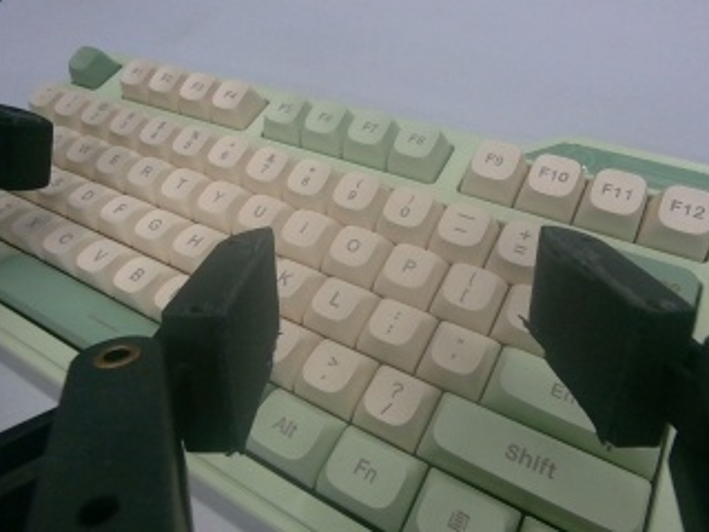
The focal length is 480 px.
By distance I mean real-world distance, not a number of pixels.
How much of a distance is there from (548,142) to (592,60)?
0.376ft

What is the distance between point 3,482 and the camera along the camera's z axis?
62mm

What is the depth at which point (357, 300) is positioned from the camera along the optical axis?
0.14 metres

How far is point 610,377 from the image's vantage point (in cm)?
7.4

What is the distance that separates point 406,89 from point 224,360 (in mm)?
215

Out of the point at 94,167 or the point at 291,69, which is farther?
the point at 291,69

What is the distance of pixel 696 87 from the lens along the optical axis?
221 millimetres

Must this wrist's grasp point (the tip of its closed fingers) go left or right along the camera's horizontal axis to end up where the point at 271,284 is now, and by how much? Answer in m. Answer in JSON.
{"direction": "left", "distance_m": 0.029}

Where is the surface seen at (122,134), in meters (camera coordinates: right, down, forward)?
(-0.096, -0.055, 0.203)

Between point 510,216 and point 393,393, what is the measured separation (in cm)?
6.9

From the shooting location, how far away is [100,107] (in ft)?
0.71

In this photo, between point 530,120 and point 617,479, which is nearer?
point 617,479

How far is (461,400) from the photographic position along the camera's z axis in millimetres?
119

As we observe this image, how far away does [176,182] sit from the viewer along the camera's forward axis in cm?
18.2

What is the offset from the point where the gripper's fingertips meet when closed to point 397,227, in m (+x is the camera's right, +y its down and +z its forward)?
(0.001, -0.019, 0.039)

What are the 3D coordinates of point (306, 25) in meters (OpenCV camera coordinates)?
(-0.030, -0.154, 0.309)

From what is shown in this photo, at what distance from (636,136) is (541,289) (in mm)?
157

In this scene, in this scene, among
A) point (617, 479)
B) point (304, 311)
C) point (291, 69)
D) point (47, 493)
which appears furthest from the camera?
point (291, 69)

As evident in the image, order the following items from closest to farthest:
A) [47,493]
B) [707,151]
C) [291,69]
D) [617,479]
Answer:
1. [47,493]
2. [617,479]
3. [707,151]
4. [291,69]

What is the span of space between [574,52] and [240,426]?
0.857 feet

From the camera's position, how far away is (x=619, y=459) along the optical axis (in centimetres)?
10.7

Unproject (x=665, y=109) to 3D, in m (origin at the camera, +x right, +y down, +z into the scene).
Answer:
(0.144, -0.072, 0.215)

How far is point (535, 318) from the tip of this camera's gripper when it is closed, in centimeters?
2.9

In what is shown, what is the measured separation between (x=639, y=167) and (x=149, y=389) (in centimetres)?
15.7

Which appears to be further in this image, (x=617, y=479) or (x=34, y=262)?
(x=34, y=262)

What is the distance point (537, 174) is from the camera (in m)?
0.15

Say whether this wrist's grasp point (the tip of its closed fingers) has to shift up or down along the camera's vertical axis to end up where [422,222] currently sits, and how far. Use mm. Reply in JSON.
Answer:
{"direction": "up", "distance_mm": 20}
